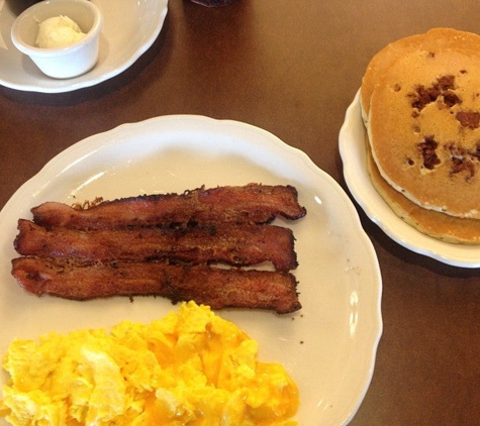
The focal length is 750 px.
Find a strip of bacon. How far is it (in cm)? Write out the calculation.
Position in the image: (160, 284)
Endpoints: (12, 274), (295, 292)
Apparent size = √((295 - 12)² + (292 - 274)²) = 284 px
True size ≈ 18.1 cm
Distance = focal length × true size / apparent size = 750 × 18.1 / 284 = 47.8 cm
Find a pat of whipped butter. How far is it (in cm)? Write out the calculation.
Position in the image: (58, 32)
Endpoints: (36, 37), (81, 29)
Apparent size = √((81 - 36)² + (37 - 29)²) = 46 px
True size ≈ 3.3 cm
Distance = focal length × true size / apparent size = 750 × 3.3 / 46 = 53.8 cm
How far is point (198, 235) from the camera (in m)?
0.495
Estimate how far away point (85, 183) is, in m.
0.520
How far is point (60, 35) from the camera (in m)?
0.539
